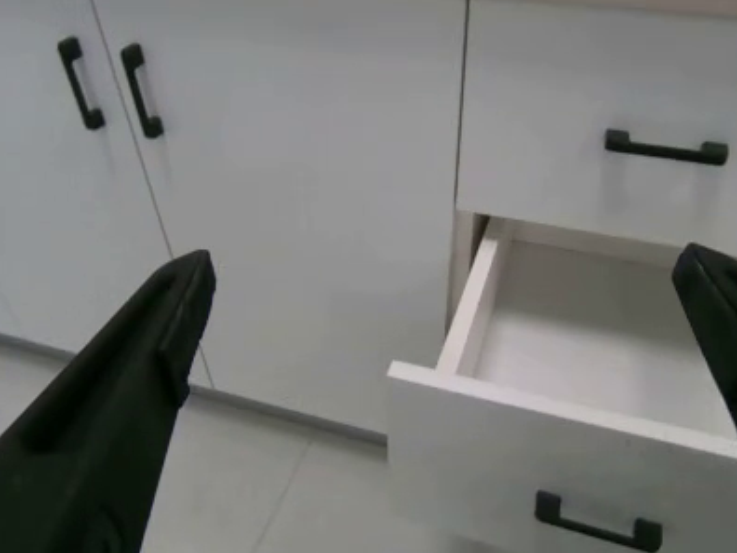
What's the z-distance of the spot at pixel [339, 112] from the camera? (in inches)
Maybe 24.4 inches.
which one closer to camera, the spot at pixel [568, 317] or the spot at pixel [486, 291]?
the spot at pixel [486, 291]
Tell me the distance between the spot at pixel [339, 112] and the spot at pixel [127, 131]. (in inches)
approx 10.8 inches
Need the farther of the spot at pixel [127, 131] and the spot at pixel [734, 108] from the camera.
The spot at pixel [127, 131] is further away.
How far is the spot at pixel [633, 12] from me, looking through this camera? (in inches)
It's roughly 18.7 inches from the lens.
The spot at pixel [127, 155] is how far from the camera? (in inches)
Maybe 29.7 inches.
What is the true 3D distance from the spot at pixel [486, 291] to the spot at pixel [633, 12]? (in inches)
approx 11.6 inches
